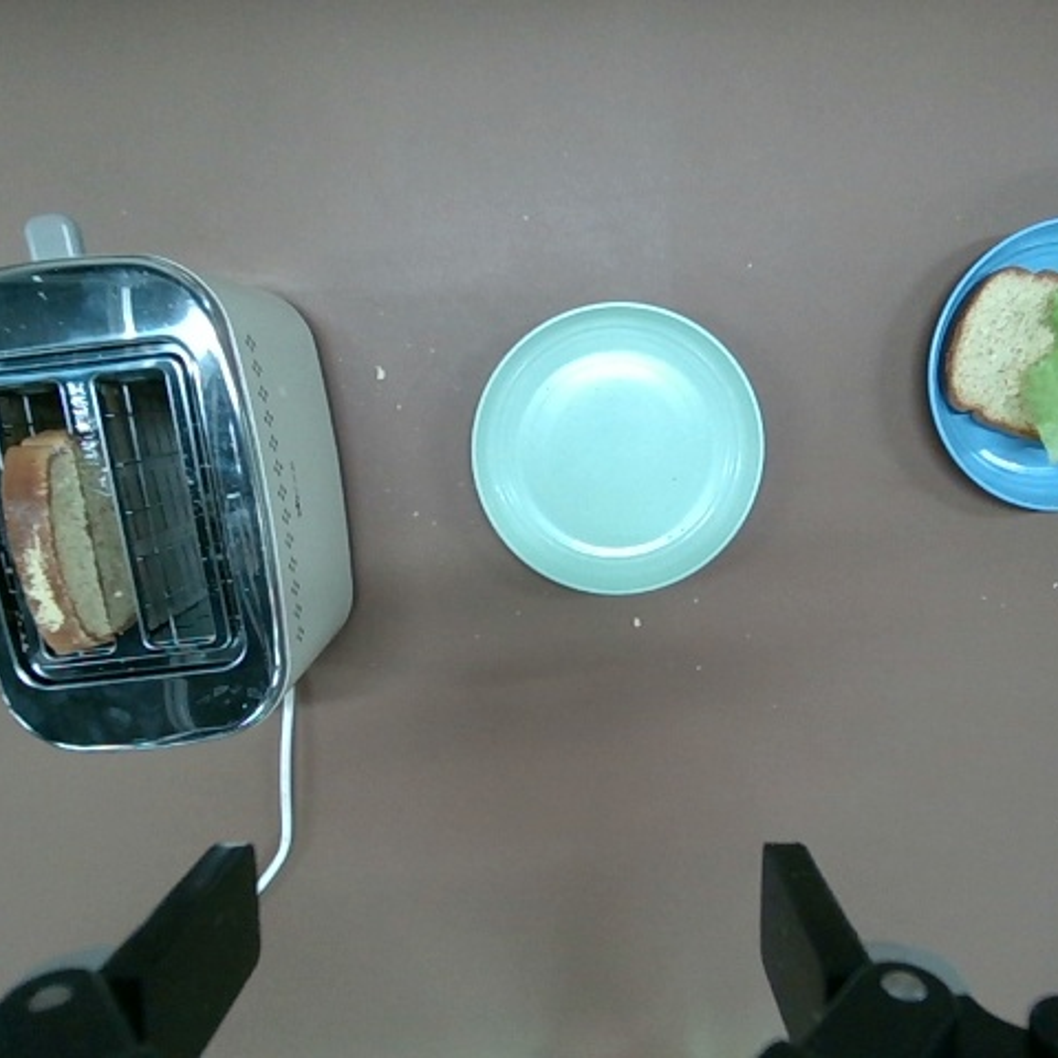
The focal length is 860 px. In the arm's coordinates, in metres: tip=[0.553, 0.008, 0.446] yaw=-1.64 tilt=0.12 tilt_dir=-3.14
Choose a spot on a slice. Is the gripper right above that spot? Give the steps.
Slice: pixel (65, 541)
Where the gripper would land: (546, 496)
Offset right in the picture: about -0.218 m
Offset up in the picture: about 0.017 m, after correcting for the viewing angle (in raw pixels, the point is below the landing spot)
Picture right, in the arm's axes = (cos(yaw), sin(yaw)) = (cos(-1.64), sin(-1.64)) = (-0.069, -0.998)
Picture up, in the arm's axes = (-sin(yaw), cos(yaw)) = (0.998, -0.069)
Move = offset right * picture right + offset up * picture up = -0.218 * (-0.069, -0.998) + 0.017 * (0.998, -0.069) = (0.032, 0.216) m
Target = tip + move = (0.553, 0.008) + (0.032, 0.216) = (0.585, 0.224) m
Length of the move = sqrt(0.032^2 + 0.216^2) = 0.218 m
Lined up (within 0.02 m)? 0.218 >= 0.02, so no
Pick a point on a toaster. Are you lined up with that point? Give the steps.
Toaster: pixel (276, 441)
Where the gripper would land: (546, 496)
Offset right in the picture: about -0.142 m
Offset up in the picture: about 0.053 m
Picture right, in the arm's axes = (cos(yaw), sin(yaw)) = (cos(-1.64), sin(-1.64)) = (-0.069, -0.998)
Picture up, in the arm's axes = (-sin(yaw), cos(yaw)) = (0.998, -0.069)
Move = offset right * picture right + offset up * picture up = -0.142 * (-0.069, -0.998) + 0.053 * (0.998, -0.069) = (0.063, 0.138) m
Target = tip + move = (0.553, 0.008) + (0.063, 0.138) = (0.616, 0.146) m
Length of the move = sqrt(0.063^2 + 0.138^2) = 0.152 m
Lined up (within 0.02 m)? 0.152 >= 0.02, so no
